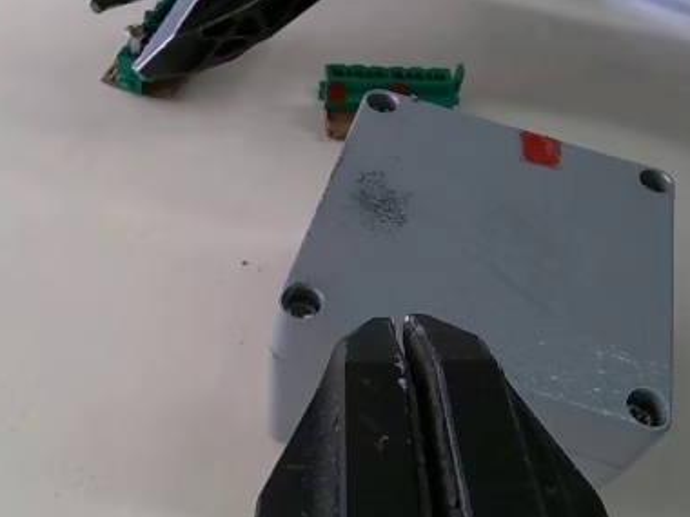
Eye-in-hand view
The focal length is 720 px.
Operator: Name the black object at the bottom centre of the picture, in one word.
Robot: Gripper
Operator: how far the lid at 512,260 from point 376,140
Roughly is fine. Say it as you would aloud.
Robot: forty-four millimetres
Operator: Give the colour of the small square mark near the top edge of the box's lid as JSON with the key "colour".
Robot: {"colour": "red"}
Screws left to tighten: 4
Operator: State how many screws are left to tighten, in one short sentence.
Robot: There are 4 screws left to tighten.
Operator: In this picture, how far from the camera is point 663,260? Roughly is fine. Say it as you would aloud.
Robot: one hundred fifty-six millimetres
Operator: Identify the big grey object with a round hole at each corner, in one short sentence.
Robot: It is a grey enclosure box with a lid.
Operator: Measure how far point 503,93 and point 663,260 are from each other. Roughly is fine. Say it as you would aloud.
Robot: one hundred thirty millimetres
